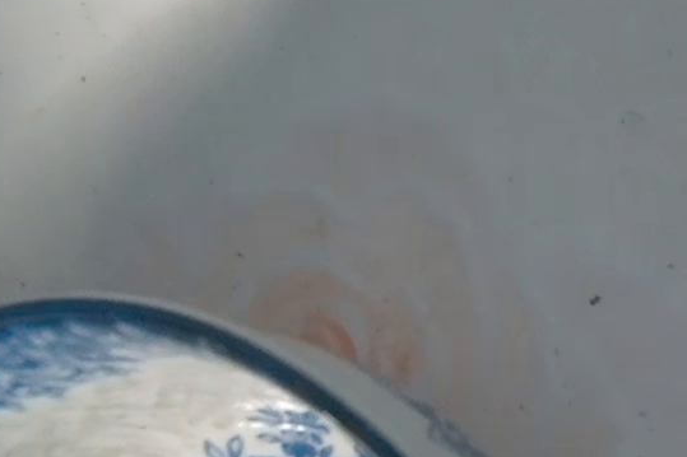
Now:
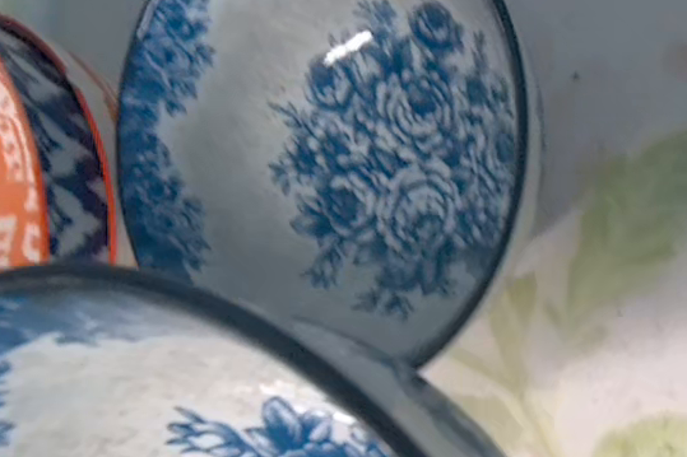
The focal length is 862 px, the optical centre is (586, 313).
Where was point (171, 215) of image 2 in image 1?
out of view
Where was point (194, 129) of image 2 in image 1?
out of view
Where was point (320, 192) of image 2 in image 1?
out of view
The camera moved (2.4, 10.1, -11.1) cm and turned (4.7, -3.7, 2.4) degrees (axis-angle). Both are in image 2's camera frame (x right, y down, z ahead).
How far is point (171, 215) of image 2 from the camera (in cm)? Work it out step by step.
Match in image 1: out of view, so can't triangulate
Depth ≈ 22.7 cm
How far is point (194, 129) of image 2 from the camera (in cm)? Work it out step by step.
Match in image 1: out of view, so can't triangulate
Depth ≈ 22.9 cm
